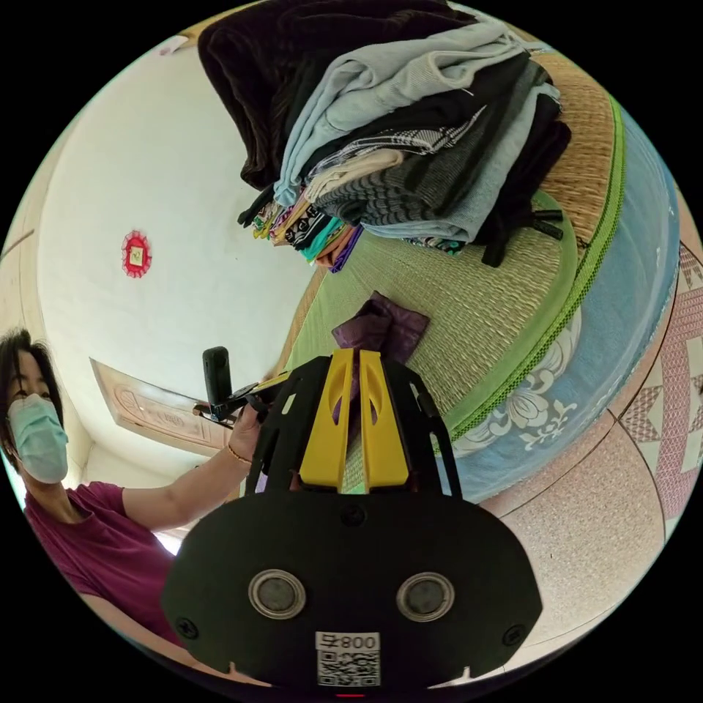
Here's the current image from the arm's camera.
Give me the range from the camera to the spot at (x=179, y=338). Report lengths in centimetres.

~125.2 cm.

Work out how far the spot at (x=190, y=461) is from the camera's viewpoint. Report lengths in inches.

~90.6 in.

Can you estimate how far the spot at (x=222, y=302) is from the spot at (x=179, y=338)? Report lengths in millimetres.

~532 mm.

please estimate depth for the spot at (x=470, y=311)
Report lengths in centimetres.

~19.6 cm.

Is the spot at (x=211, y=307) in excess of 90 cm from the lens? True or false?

True.

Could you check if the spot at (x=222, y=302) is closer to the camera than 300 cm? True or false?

True.

